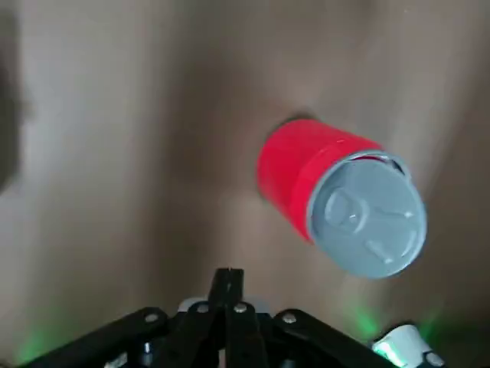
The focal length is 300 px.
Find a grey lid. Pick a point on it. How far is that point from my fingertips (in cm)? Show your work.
Where the fingertips would meet: at (230, 284), depth ~ 15.6 cm
Grey lid: at (366, 216), depth ~ 40.5 cm
Forward = object depth - fingertip depth = 40.5 - 15.6 = 24.9 cm
Right of the fingertips ~ 17.2 cm
Down from the fingertips ~ -1.2 cm
Straight-line distance = sqrt(forward**2 + right**2 + down**2) = sqrt(24.9**2 + 17.2**2 + (-1.2)**2) = 30.3 cm
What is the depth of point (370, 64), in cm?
55.7
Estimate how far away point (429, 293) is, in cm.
86.0
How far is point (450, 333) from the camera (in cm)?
96.7
